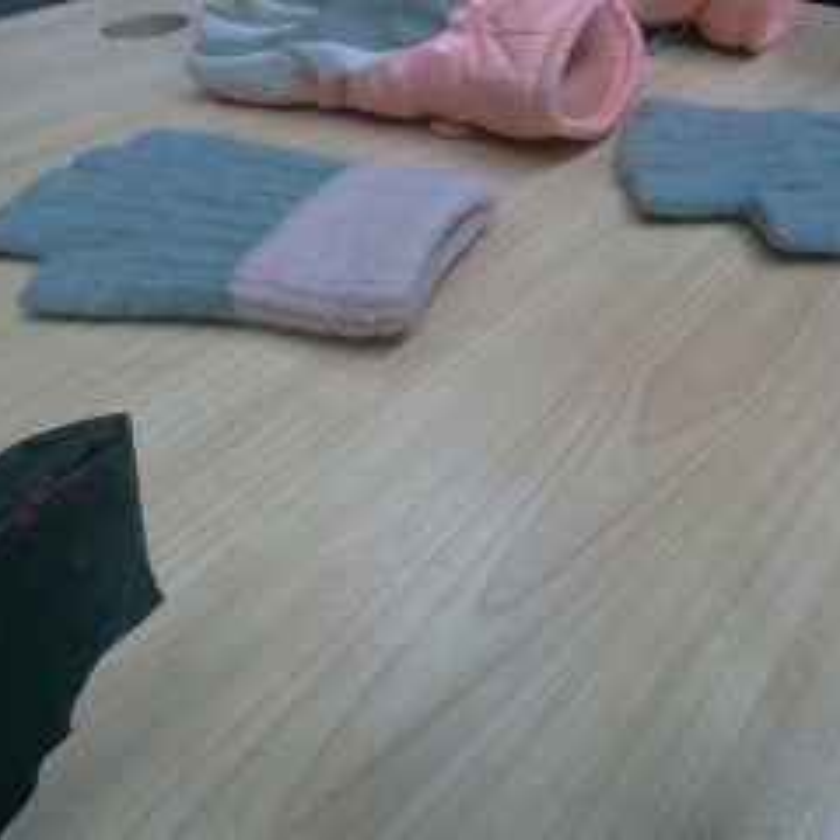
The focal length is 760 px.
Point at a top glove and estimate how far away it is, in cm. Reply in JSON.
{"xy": [519, 68], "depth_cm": 26.4}
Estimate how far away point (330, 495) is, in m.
0.17
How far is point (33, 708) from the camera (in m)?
0.07
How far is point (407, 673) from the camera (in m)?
0.14
